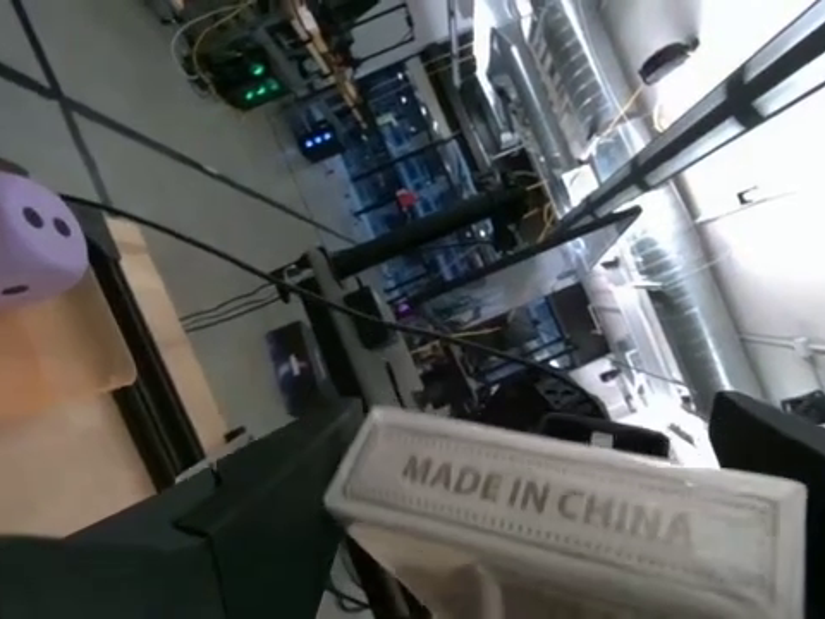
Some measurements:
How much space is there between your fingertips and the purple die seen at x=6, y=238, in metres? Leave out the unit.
0.450
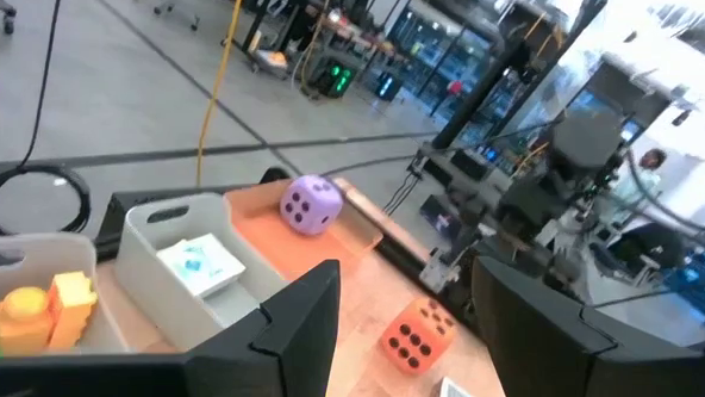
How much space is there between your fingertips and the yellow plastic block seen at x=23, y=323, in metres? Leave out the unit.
0.334
